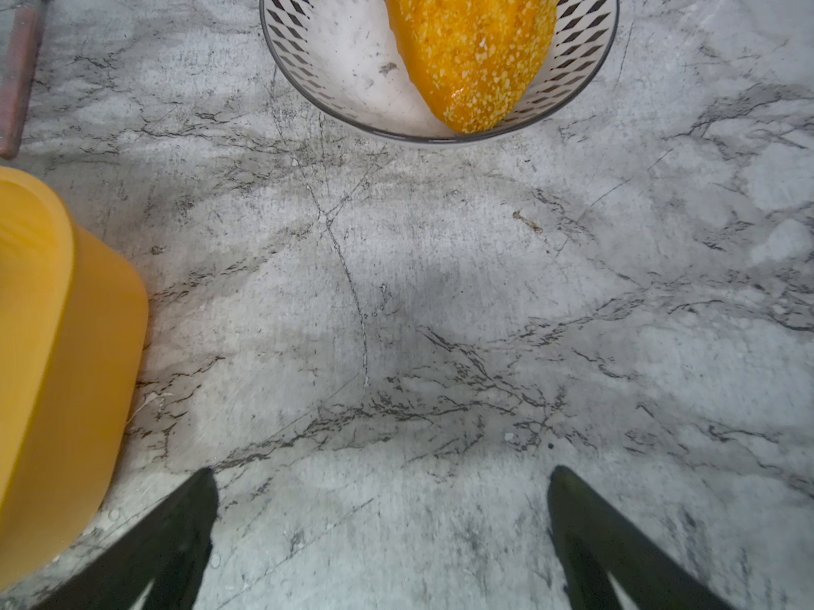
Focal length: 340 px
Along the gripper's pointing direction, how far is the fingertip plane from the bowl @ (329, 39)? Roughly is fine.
22 centimeters
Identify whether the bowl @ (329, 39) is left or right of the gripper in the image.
left
